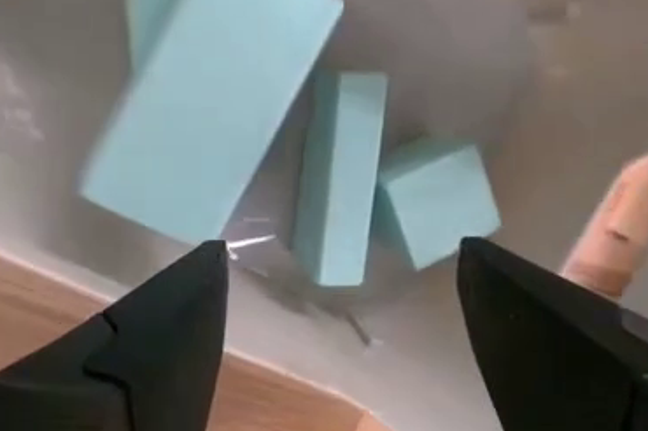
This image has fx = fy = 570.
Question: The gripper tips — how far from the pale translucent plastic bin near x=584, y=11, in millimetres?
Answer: 134 mm

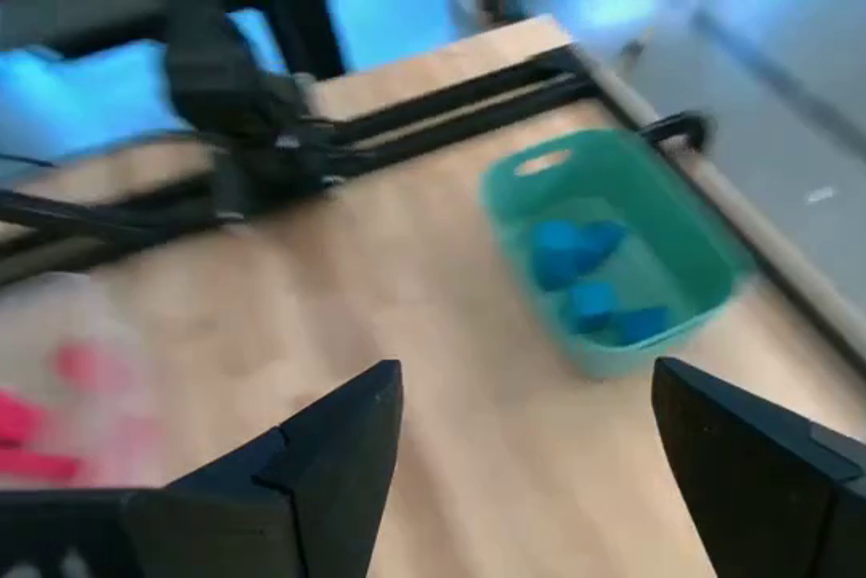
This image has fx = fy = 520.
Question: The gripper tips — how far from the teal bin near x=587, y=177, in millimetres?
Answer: 419 mm

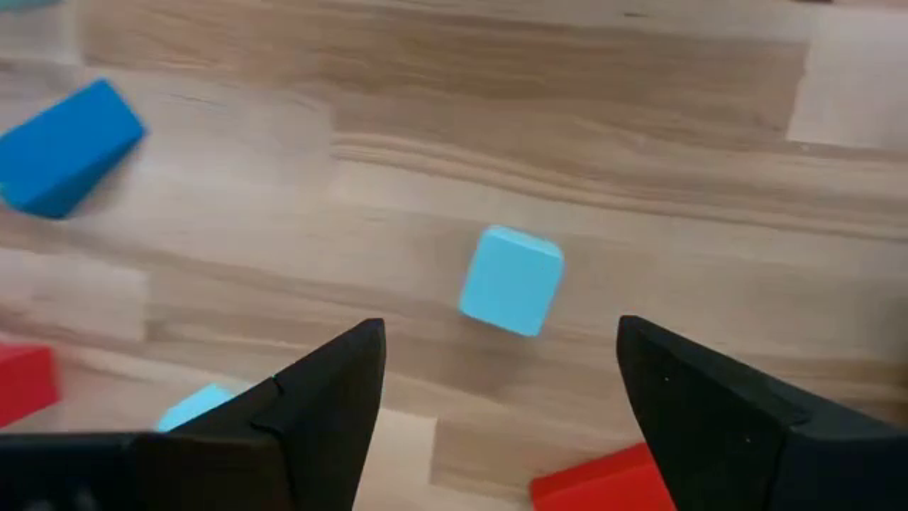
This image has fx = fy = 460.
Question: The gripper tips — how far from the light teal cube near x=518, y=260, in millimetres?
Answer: 48 mm

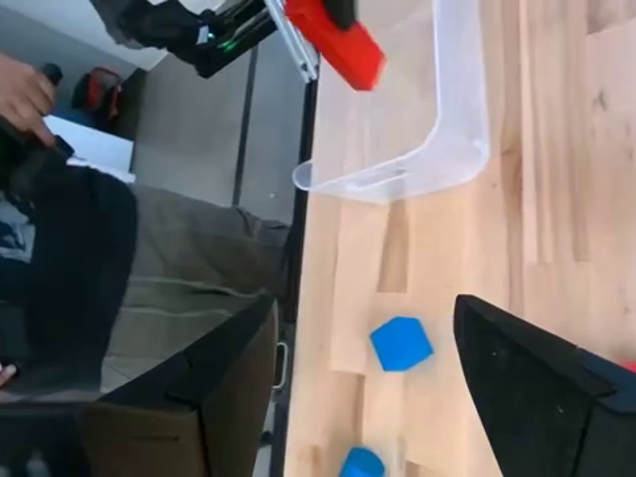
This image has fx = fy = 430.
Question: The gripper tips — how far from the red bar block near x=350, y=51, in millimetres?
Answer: 173 mm

